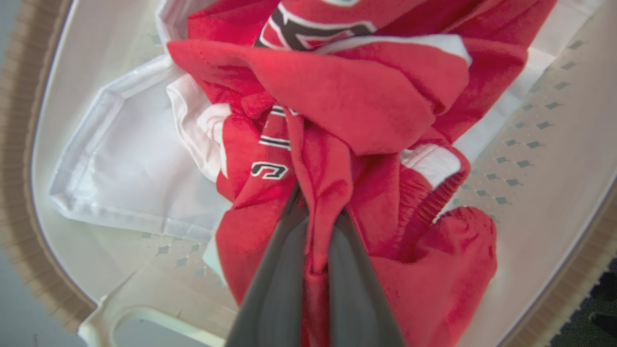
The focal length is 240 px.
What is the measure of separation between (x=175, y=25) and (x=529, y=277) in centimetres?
21.0

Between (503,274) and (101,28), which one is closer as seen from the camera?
(101,28)

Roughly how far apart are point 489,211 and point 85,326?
20.6 centimetres

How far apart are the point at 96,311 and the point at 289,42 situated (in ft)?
0.447

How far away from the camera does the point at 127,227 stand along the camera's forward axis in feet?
0.383

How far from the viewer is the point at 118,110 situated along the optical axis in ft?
0.361

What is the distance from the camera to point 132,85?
0.368 feet

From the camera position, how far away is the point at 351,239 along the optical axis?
73 mm

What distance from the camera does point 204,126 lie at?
0.440ft

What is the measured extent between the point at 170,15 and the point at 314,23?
0.077 meters

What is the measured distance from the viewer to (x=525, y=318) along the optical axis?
0.320 ft

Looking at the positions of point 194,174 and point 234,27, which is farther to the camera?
point 194,174

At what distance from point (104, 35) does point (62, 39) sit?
0.015 m

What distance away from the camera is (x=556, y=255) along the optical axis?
99 mm

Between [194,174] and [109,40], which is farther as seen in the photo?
[194,174]

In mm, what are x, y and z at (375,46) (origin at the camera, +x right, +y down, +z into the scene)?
(26, -47, 92)

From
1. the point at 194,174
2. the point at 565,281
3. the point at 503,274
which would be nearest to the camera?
the point at 565,281

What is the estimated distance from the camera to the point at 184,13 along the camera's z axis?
4.59 inches

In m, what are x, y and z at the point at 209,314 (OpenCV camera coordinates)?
(-0.052, 0.078, 0.121)

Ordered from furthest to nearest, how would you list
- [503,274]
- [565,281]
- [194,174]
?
1. [194,174]
2. [503,274]
3. [565,281]

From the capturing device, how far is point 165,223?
13.5 cm

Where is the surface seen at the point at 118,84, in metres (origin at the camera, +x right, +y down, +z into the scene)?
(-0.090, -0.038, 0.107)

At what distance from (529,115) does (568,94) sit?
2.2cm
